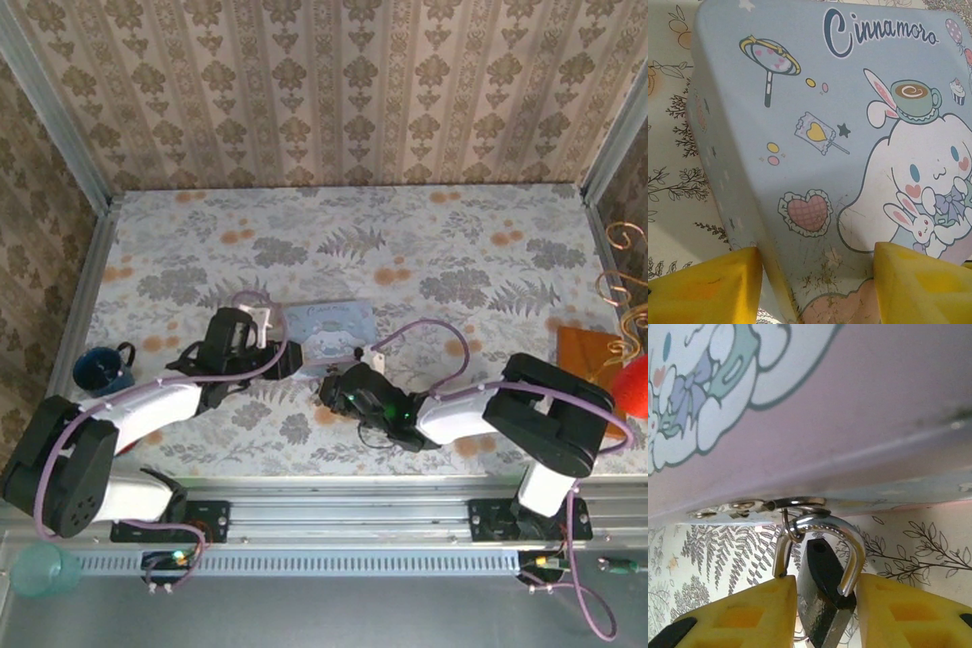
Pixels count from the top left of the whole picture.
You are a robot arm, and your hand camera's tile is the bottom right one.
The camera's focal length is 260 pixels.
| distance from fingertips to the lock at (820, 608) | 8 millimetres |
